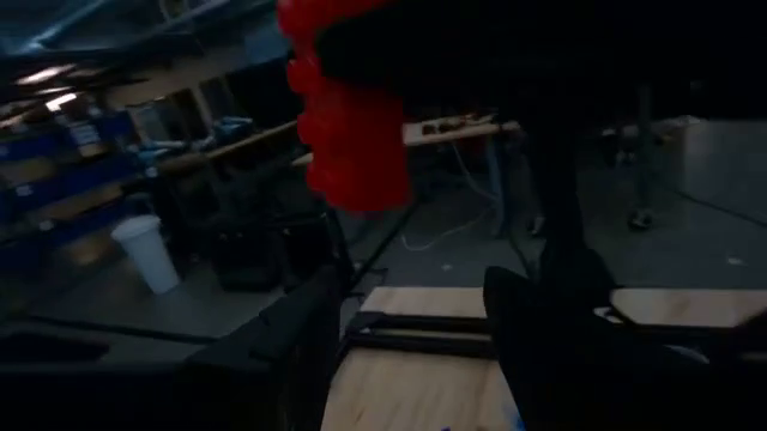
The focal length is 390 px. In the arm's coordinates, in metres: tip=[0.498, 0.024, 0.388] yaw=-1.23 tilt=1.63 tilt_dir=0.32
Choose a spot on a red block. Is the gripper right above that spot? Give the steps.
Red block: pixel (348, 120)
Where the gripper would land: below the image
Offset right in the image ≈ -0.010 m
Offset up in the image ≈ 0.016 m
Image right, in the arm's axes = (cos(yaw), sin(yaw)) = (cos(-1.23), sin(-1.23)) = (0.334, -0.942)
Image up, in the arm's axes = (-sin(yaw), cos(yaw)) = (0.942, 0.334)
Move = offset right * image right + offset up * image up = -0.010 * (0.334, -0.942) + 0.016 * (0.942, 0.334) = (0.012, 0.015) m
Target = tip + move = (0.498, 0.024) + (0.012, 0.015) = (0.510, 0.039) m
Distance to move = sqrt(0.012^2 + 0.015^2) = 0.019 m
Lined up (within 0.02 m)? 0.019 < 0.02, so yes
